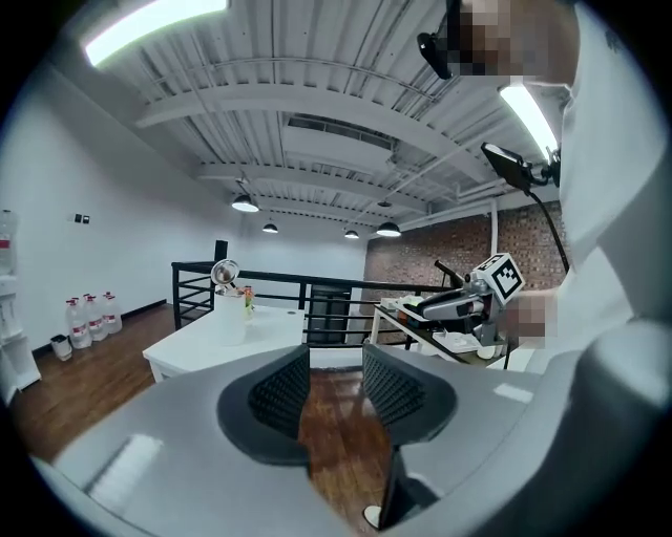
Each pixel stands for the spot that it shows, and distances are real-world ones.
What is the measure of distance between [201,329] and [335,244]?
5204mm

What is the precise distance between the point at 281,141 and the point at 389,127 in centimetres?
166.4

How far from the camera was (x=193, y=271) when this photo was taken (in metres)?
1.35

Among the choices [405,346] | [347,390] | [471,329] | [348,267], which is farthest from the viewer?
[348,267]

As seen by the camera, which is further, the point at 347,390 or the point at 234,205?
the point at 234,205

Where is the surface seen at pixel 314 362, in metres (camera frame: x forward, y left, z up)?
(1.624, 0.249, -1.072)

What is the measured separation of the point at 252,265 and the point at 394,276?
4.78 m

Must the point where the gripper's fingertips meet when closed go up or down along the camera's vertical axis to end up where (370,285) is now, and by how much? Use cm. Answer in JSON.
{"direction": "down", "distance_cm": 13.6}

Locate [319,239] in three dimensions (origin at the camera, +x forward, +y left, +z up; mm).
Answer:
(5533, 595, 996)

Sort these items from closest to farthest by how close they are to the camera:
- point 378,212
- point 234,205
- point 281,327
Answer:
point 281,327, point 234,205, point 378,212

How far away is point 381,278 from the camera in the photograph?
5.34 metres

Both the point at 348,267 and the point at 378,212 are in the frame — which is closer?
the point at 378,212

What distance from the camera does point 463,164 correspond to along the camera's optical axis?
5.444 feet

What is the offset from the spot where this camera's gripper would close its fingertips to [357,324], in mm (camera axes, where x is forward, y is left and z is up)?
(5441, -756, -2027)

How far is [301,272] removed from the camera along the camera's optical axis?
17.981ft

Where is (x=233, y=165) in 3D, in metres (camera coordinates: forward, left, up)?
(2.663, 2.177, 2.178)

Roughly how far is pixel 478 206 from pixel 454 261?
1.22 meters

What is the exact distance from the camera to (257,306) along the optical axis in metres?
1.11

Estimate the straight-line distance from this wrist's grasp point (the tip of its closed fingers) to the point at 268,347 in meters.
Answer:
0.66

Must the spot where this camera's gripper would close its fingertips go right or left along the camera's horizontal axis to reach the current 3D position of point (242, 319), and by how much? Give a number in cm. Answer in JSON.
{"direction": "left", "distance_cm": 41.2}

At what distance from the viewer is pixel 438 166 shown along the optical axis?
82.37 inches

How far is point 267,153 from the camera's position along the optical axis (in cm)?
239.4

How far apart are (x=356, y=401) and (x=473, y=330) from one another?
54.08 inches

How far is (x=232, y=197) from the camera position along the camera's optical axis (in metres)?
4.38

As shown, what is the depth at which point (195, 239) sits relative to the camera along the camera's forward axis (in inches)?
118.75

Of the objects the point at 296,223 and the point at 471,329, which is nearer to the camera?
the point at 471,329

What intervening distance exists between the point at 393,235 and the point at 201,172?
14.620 ft
